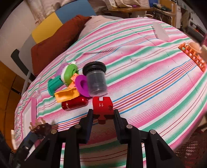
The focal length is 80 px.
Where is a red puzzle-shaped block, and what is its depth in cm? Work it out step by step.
Pixel: (102, 104)
Edges: (102, 99), (104, 124)
Size in pixels = √((104 - 102)² + (124 - 99)²) = 25 px
Actual size ≈ 4.0 cm
Distance = focal length × actual size / size in pixels = 80 × 4.0 / 25 = 12.8 cm
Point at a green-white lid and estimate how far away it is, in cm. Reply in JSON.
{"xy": [69, 73], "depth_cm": 19.3}
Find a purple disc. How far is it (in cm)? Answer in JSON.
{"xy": [82, 85], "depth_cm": 16.8}
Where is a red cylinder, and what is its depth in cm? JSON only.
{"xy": [75, 103], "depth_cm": 16.8}
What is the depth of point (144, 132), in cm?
6.9
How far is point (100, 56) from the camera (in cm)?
23.6
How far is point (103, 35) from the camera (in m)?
0.30
